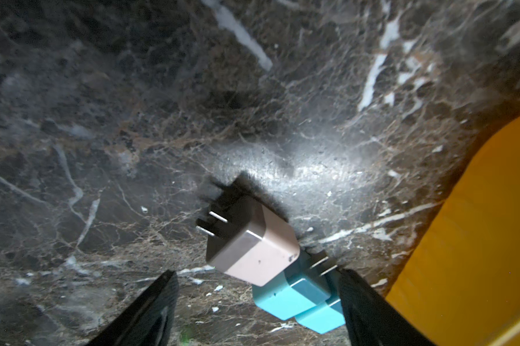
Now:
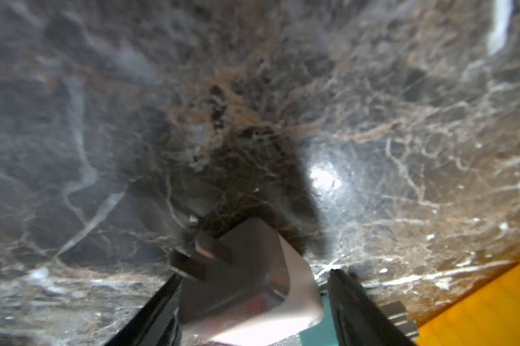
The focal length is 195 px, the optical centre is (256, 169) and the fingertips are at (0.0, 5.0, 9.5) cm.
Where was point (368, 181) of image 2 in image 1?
[243, 161]
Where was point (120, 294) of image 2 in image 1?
[122, 271]
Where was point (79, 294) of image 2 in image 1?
[97, 274]
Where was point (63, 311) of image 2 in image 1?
[91, 288]
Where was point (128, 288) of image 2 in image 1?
[125, 266]
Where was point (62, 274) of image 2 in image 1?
[83, 259]
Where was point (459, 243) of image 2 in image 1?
[362, 195]
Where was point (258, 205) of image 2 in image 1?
[179, 193]
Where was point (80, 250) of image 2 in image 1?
[88, 241]
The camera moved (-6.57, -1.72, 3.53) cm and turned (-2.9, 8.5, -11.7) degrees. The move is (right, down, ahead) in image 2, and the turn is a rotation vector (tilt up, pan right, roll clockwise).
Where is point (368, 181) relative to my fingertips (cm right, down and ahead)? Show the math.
Match in image 1: (243, 161)
Lens distortion: small
Corrected for the turn = (243, 161) rotated by (2.9, -8.5, 11.7) degrees = (217, 145)
Parallax in x = 217 - 368 = -151 px
Pixels from centre = 217 - 256 = -39 px
Depth = (focal length * move right - pixels from centre * move ahead) / parallax = (195 * (-6.57) - (-39) * 3.53) / (-151) = (-1281.15 - (-137.67)) / (-151) = -1143.48 / (-151) = 7.6 cm
Right of the camera = (x - centre x) * depth / focal length = (368 - 256) * 7.6 / 195 = 4.4 cm
Down from the camera = (y - centre y) * depth / focal length = (181 - 169) * 7.6 / 195 = 0.5 cm
From the fingertips = (right, down, depth) - fingertips = (4.4, 0.5, 7.6) - (0.0, 5.0, 9.5) = (4.4, -4.5, -1.9) cm
If I closed now, would that point be between the fingertips? no
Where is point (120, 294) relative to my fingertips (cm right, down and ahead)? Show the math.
Match in image 1: (122, 271)
Lens distortion: small
Corrected for the turn = (122, 271) rotated by (2.9, -8.5, 11.7) degrees = (58, 236)
Parallax in x = 58 - 120 = -62 px
Pixels from centre = 58 - 256 = -198 px
Depth = (focal length * move right - pixels from centre * move ahead) / parallax = (195 * (-6.57) - (-198) * 3.53) / (-62) = (-1281.15 - (-698.94)) / (-62) = -582.21 / (-62) = 9.4 cm
Right of the camera: about -6.5 cm
Down from the camera: about 5.6 cm
From the fingertips = (right, down, depth) - fingertips = (-6.5, 5.6, 9.4) - (0.0, 5.0, 9.5) = (-6.5, 0.6, -0.1) cm
If I closed now, would that point be between the fingertips? no
